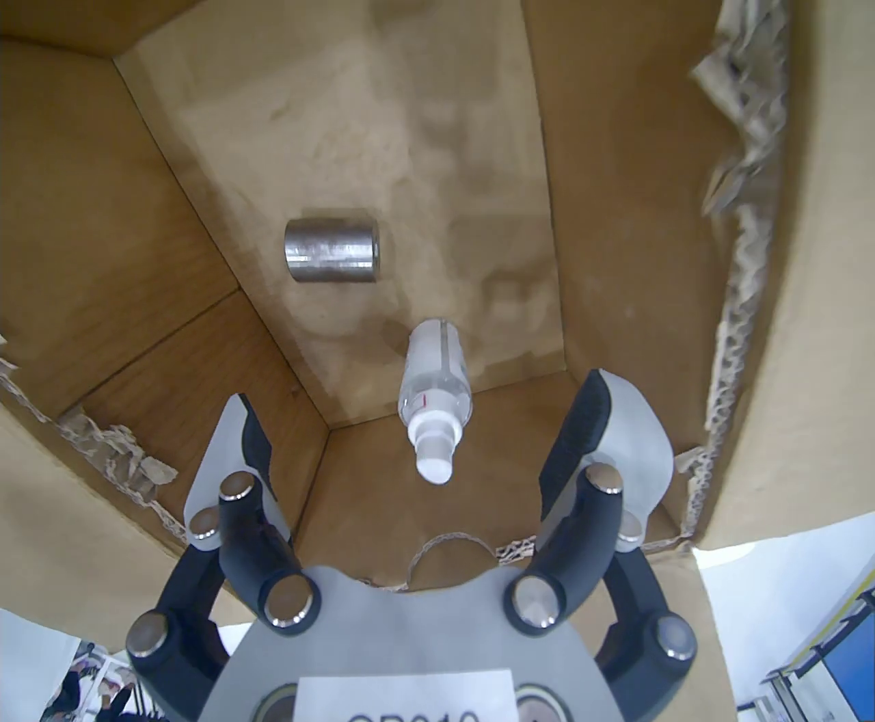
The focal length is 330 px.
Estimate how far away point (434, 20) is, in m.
0.156
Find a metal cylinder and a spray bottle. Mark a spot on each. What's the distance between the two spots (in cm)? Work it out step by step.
Metal cylinder: pixel (331, 249), depth ≈ 19.1 cm
Spray bottle: pixel (435, 372), depth ≈ 18.0 cm
Gap in the image plane ≈ 9.4 cm
Depth gap = 19.1 − 18.0 = 1.1 cm
Distance = √(gap in the image plane² + depth gap²) = √(9.4² + 1.1²) = 9.5 cm
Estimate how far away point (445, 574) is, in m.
0.173
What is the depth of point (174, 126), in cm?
18.1
